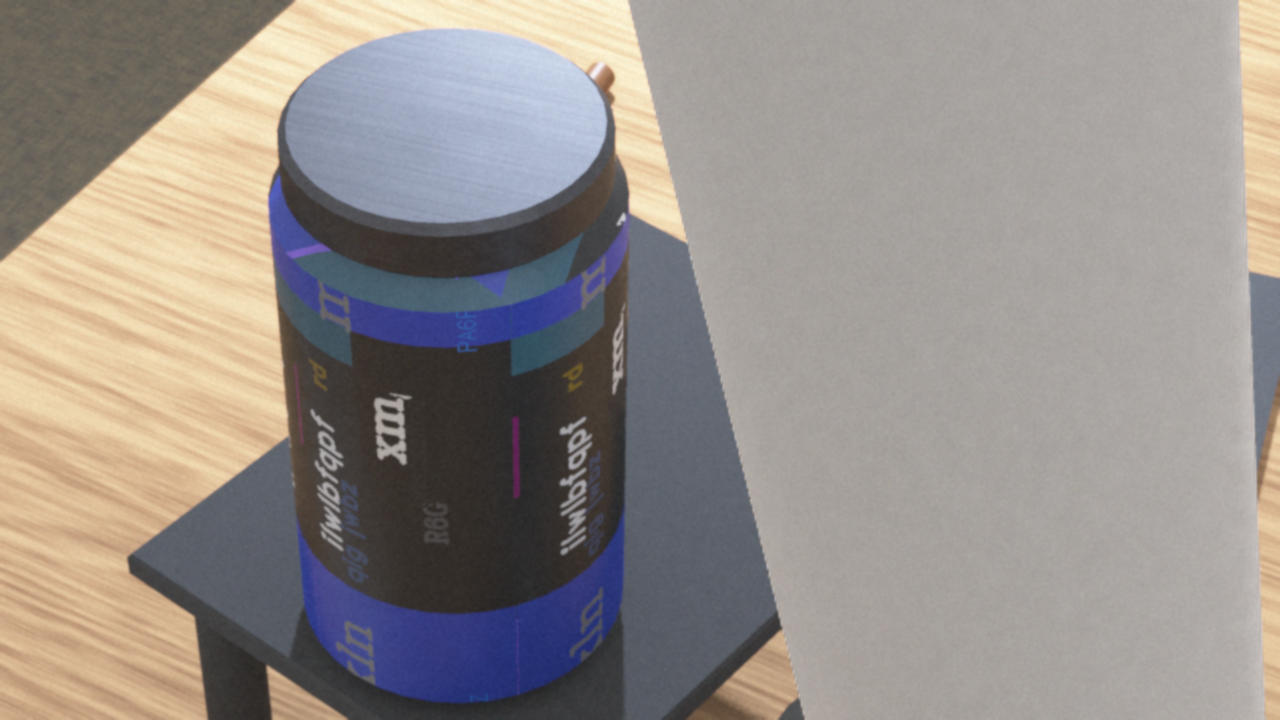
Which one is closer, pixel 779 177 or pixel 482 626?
pixel 779 177

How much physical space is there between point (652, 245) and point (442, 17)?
23.9cm

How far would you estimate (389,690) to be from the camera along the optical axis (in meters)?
0.691

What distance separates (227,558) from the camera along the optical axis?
28.79 inches

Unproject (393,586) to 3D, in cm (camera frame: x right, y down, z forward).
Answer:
(-5.7, 5.2, 66.5)

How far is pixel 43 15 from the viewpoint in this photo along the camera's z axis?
8.316 feet

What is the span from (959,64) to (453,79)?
11.59 inches

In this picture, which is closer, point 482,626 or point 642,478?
point 482,626

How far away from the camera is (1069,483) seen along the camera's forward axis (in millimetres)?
414

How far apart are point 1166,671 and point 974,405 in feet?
0.266

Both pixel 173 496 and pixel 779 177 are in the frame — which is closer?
pixel 779 177

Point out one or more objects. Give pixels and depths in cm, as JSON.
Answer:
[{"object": "jar", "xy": [454, 359], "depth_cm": 61.5}]

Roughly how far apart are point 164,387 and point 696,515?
217mm

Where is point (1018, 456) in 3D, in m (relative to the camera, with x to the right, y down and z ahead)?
(0.053, 0.014, 0.407)

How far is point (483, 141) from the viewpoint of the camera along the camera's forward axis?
2.026ft

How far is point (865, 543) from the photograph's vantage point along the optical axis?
431 mm

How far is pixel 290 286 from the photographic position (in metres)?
0.626

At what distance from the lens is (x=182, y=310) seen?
914 millimetres
